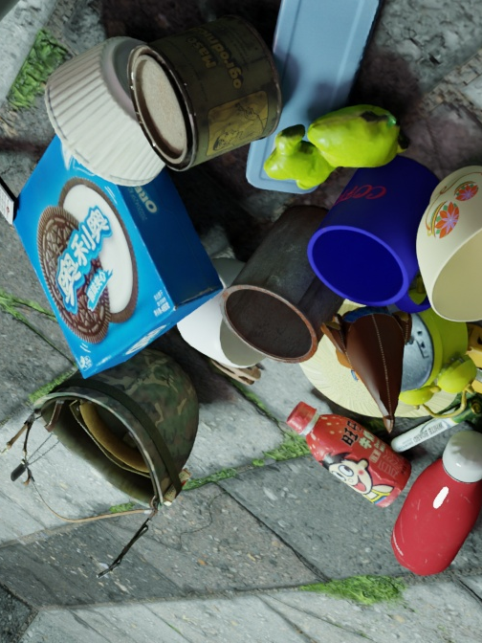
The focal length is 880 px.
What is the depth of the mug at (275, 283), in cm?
75.4
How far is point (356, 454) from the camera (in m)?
0.908
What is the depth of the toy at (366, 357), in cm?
69.2
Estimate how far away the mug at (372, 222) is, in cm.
66.5
